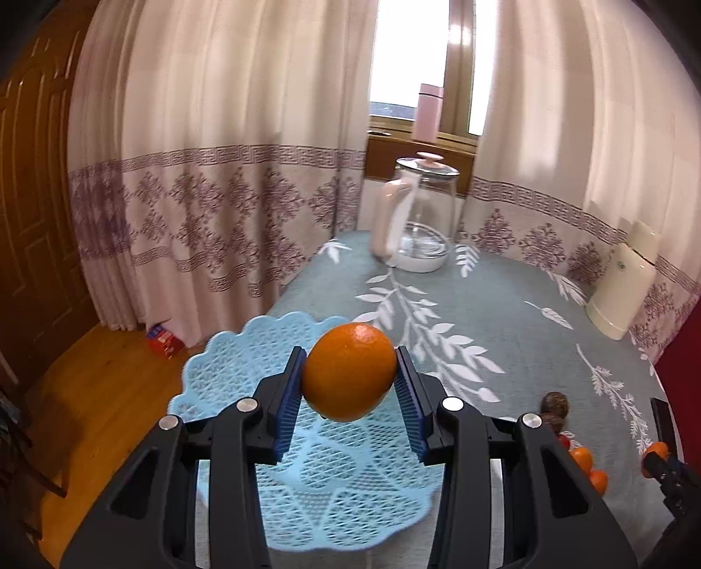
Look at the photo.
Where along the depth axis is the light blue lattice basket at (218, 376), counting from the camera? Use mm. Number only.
205

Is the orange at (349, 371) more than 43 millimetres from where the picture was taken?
Yes

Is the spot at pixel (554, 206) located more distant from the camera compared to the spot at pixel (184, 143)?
No

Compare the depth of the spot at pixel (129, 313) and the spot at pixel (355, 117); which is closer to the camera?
spot at pixel (355, 117)

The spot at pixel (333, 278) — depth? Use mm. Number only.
419

